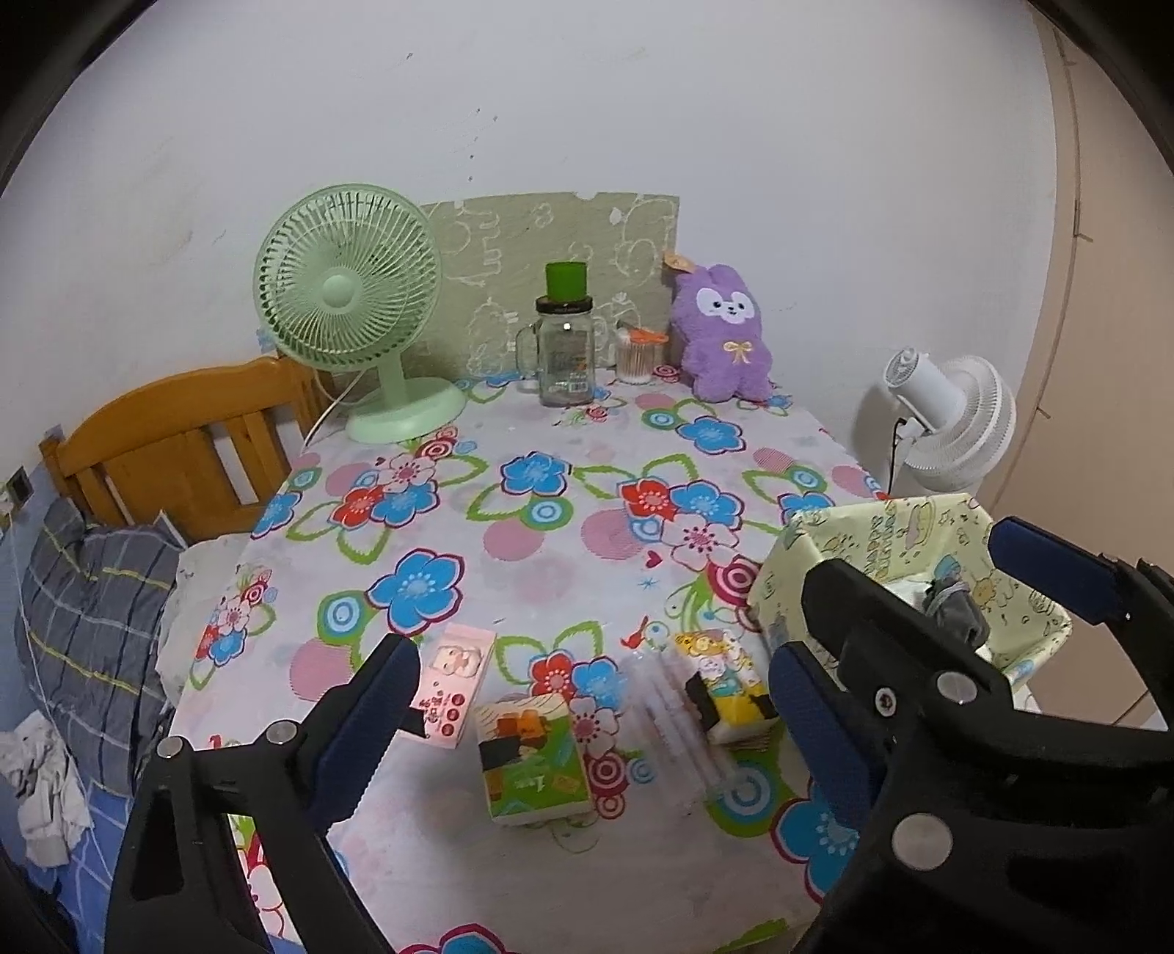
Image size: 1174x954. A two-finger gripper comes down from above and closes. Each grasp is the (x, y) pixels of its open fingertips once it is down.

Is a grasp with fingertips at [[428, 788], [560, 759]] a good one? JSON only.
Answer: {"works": false, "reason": "finger_hits_object"}

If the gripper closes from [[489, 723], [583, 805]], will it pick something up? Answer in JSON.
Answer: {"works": false, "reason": "too_narrow"}

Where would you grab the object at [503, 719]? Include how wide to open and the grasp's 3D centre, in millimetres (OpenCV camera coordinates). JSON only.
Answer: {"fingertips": [[468, 773], [597, 750]], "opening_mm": 77, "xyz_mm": [-34, 145, 231]}

